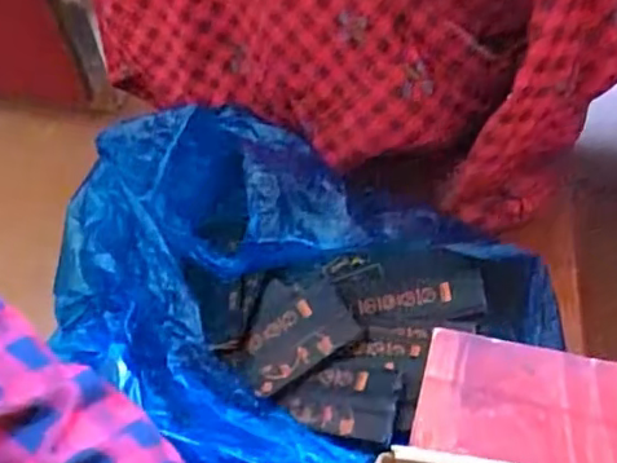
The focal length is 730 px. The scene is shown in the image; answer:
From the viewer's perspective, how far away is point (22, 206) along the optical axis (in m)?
1.528

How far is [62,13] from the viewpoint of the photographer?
123.7cm

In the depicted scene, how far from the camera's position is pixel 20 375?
0.324 metres

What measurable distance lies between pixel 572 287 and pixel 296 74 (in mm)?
313

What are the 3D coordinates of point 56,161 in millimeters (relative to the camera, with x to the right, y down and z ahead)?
(-506, -141, 1470)

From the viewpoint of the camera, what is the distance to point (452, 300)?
57.2cm

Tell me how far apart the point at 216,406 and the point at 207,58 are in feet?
1.106

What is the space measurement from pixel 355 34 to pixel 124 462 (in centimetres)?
39.6

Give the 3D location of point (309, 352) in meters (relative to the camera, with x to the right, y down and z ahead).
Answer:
(0.001, 0.092, 0.549)

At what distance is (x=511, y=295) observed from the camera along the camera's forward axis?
0.565 meters

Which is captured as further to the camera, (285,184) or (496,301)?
(496,301)

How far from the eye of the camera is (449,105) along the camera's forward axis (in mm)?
592

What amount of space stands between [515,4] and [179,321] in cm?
36.0

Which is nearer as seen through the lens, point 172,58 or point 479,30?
point 479,30

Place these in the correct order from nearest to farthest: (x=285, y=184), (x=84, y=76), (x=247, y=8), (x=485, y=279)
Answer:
(x=285, y=184) → (x=485, y=279) → (x=247, y=8) → (x=84, y=76)

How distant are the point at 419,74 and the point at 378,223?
0.440 feet

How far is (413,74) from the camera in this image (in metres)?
0.579

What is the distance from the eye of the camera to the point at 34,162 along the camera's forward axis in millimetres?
1478

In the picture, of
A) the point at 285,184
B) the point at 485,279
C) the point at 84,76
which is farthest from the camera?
the point at 84,76

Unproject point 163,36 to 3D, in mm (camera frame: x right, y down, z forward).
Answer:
(-136, -183, 684)

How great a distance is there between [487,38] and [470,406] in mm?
313

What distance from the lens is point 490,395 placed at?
42.2 cm

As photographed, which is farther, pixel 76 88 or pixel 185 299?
pixel 76 88
